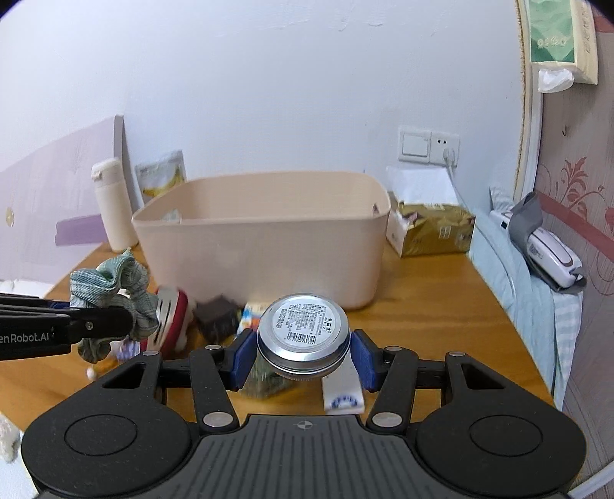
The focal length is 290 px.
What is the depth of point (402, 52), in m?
0.537
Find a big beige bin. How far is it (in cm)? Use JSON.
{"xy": [252, 236], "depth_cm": 26.4}
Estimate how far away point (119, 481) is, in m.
0.032
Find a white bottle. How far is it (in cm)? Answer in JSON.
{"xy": [107, 174], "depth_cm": 41.2}
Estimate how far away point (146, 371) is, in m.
0.075
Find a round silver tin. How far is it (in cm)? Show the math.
Pixel: (303, 331)
Edge pixels: (257, 337), (349, 337)
Span in pixels = 349 − 257 = 92 px
Actual span ≈ 4.5 cm
Distance from the camera = focal length × actual span / span in pixels = 290 × 4.5 / 92 = 14.2 cm
